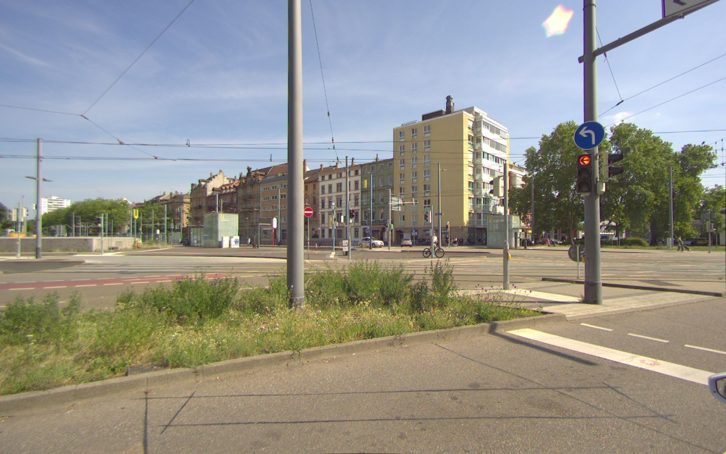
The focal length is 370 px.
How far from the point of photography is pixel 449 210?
2632 inches

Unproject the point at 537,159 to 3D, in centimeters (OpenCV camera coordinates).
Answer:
(3100, -1216, 6716)

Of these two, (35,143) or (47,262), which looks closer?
(47,262)

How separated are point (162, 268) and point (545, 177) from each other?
60.5 metres

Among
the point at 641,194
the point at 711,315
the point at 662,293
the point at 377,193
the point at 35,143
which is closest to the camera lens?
the point at 711,315

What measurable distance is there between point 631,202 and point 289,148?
225 ft

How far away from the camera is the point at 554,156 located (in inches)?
2511

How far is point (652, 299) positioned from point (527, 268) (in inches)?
312

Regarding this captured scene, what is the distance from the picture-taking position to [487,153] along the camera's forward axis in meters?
70.3

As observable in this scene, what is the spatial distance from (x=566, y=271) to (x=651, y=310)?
7786 millimetres

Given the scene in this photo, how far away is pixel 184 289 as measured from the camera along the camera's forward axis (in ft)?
20.9

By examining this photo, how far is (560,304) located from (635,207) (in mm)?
64060

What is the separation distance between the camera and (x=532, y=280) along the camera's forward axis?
12022 mm

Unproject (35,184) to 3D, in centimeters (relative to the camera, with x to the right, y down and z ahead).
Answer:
(-2041, -271, 2299)

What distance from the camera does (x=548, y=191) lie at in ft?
208

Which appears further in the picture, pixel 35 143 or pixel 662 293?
pixel 35 143

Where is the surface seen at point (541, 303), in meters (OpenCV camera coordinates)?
(3.60, 1.46, 7.65)

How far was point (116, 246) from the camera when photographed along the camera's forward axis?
39.3 metres

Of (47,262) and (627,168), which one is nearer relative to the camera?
(47,262)

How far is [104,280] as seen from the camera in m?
11.4

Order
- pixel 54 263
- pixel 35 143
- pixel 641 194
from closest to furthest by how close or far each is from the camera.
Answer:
pixel 54 263
pixel 35 143
pixel 641 194

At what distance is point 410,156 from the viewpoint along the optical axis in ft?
240

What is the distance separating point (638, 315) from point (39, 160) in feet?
101
